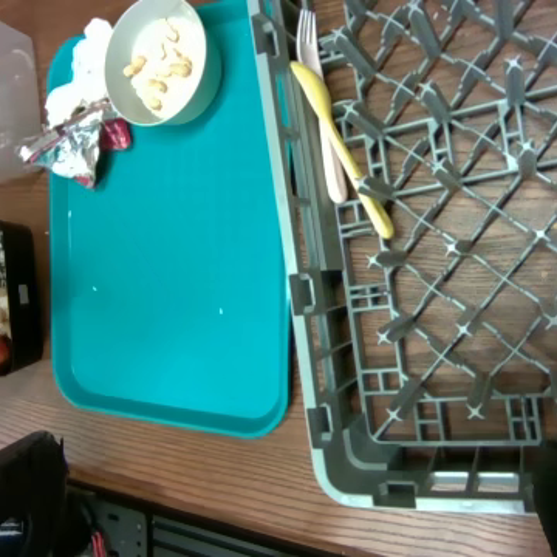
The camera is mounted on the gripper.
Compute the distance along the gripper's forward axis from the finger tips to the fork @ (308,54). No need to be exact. ~38 cm.
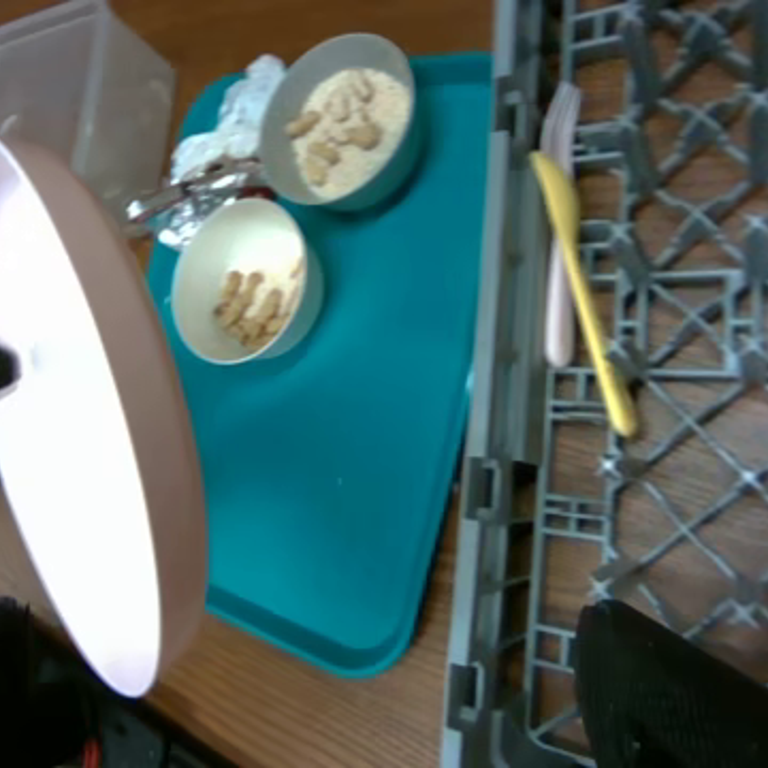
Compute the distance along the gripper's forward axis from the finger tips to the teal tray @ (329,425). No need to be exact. ~36 cm.
